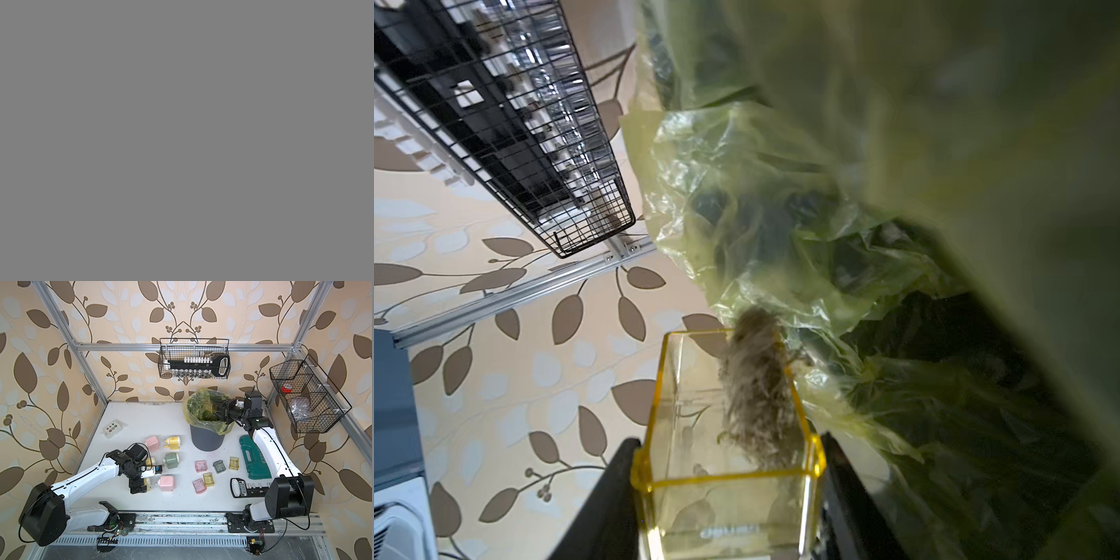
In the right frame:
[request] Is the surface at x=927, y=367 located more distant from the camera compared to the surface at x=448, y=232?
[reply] no
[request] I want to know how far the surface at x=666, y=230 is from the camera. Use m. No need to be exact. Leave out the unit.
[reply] 0.17
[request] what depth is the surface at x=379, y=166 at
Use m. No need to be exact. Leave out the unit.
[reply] 0.40
